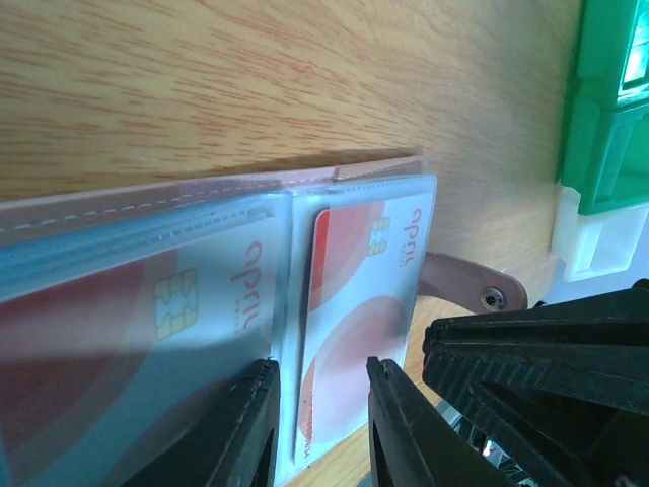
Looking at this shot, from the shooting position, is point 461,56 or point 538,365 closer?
point 538,365

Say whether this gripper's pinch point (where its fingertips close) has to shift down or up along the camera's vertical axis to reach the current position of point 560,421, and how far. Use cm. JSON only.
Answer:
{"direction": "down", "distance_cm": 3.0}

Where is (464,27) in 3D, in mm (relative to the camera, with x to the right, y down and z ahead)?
(53, -78, 145)

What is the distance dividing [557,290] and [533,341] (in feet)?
1.99

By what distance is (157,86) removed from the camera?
0.216 ft

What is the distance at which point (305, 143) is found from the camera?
0.319 feet

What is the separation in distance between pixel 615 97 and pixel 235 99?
30.9 cm

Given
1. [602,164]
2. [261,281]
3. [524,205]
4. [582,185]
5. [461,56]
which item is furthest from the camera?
[582,185]

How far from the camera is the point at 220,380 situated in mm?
80

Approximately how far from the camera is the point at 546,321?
0.426ft

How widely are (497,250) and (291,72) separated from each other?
0.23 m

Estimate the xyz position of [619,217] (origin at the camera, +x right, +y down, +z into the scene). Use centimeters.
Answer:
(29.6, -2.3, 39.0)

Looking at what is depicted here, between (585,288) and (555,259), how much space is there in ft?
0.43

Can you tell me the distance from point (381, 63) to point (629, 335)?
116 millimetres

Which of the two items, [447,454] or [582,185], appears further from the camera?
[582,185]

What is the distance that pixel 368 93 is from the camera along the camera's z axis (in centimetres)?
11.1

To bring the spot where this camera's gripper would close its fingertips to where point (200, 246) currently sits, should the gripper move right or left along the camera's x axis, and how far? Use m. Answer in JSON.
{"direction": "left", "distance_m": 0.021}

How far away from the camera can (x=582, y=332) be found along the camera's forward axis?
12.8 cm

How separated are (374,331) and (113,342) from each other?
88mm

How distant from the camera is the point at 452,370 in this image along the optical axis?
12.7 centimetres

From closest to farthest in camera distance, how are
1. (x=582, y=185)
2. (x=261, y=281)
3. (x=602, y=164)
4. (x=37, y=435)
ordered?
(x=37, y=435) → (x=261, y=281) → (x=602, y=164) → (x=582, y=185)

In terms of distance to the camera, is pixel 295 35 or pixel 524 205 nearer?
pixel 295 35

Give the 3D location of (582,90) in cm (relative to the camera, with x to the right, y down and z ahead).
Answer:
(20.4, -11.7, 30.6)

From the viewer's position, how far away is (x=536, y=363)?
0.11 metres

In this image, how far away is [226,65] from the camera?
75 mm

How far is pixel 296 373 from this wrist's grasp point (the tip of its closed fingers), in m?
0.01

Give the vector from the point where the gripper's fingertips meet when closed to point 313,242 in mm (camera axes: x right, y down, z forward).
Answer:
(-2, -33, 0)
